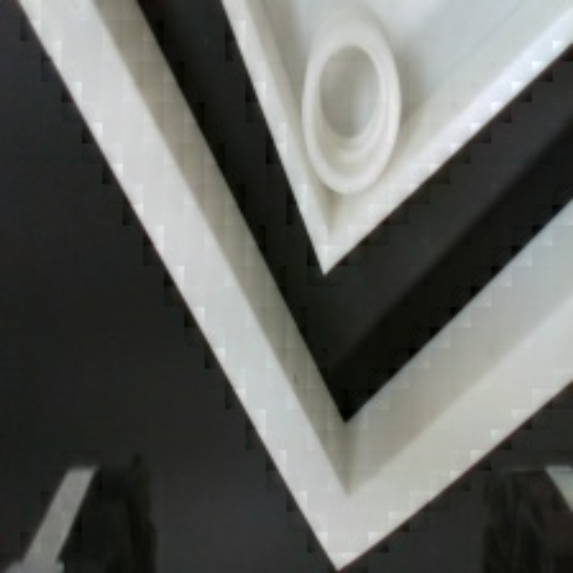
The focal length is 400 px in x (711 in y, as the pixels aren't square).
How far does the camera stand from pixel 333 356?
19.3cm

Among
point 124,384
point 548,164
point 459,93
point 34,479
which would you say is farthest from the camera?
point 34,479

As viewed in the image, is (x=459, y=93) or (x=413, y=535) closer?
(x=459, y=93)

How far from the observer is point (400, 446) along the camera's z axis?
17.2 centimetres

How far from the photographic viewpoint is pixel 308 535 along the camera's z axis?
226 mm

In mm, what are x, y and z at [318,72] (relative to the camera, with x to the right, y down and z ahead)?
(9, -39, 134)

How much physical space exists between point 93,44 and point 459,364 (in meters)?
0.153

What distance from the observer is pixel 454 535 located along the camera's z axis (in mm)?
219

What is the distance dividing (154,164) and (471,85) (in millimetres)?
113

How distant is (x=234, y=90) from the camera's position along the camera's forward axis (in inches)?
6.52

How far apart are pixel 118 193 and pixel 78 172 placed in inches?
0.73

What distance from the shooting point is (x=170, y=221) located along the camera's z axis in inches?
6.15

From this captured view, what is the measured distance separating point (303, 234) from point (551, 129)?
101 millimetres

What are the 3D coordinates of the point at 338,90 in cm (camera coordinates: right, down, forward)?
(1.9, -4.3, 16.2)

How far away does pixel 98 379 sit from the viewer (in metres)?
0.210

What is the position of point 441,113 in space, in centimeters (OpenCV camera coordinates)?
(5.2, -3.3, 14.1)

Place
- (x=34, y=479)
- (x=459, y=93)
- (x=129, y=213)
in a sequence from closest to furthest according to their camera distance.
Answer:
(x=459, y=93)
(x=129, y=213)
(x=34, y=479)

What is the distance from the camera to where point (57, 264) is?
19.4cm

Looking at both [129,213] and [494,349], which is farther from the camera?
[129,213]

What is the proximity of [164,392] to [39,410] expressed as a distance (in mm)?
71

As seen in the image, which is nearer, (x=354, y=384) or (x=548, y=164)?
(x=548, y=164)

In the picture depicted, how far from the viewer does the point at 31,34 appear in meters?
0.166

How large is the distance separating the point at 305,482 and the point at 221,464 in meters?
0.057
